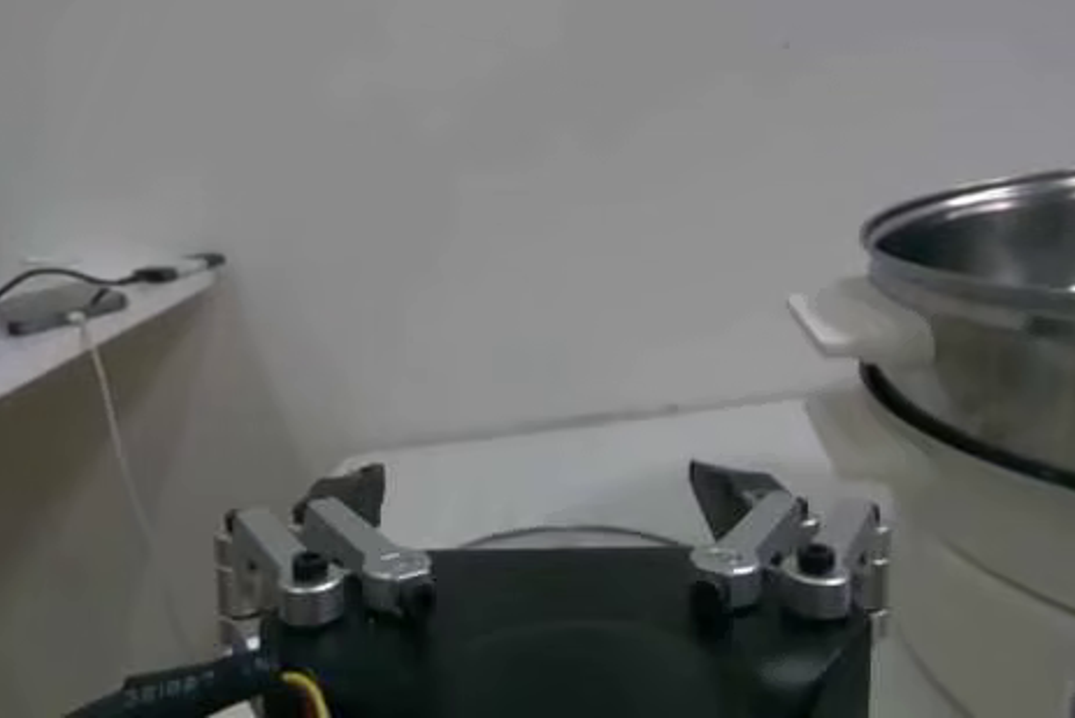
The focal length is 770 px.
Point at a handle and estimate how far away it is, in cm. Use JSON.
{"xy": [860, 326], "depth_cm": 33.3}
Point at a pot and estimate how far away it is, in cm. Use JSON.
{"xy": [1036, 314], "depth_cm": 26.5}
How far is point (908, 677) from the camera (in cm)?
38.8
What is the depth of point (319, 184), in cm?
71.1
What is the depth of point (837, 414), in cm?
38.2
